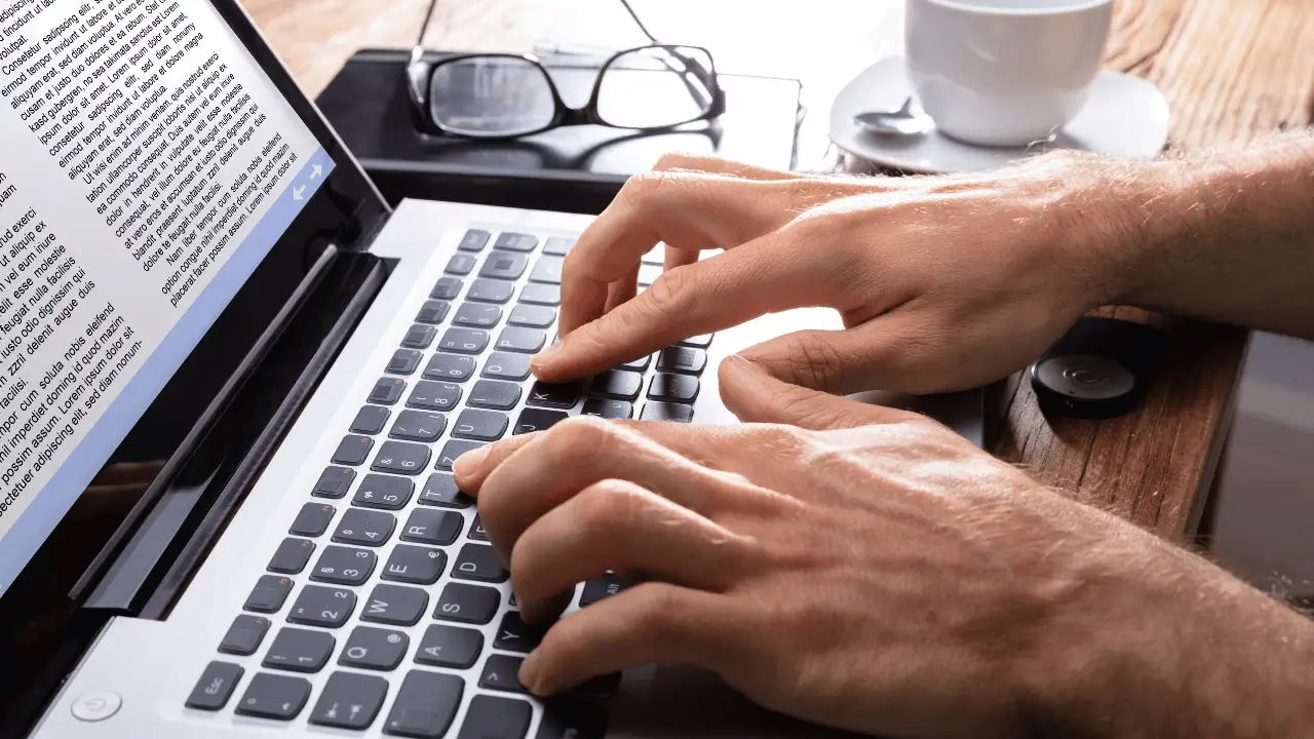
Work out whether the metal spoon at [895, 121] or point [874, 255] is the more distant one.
The metal spoon at [895, 121].
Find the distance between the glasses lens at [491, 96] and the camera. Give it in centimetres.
72.8 cm.
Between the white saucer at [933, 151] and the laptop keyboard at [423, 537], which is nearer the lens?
The laptop keyboard.
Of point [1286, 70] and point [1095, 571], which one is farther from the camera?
Point [1286, 70].
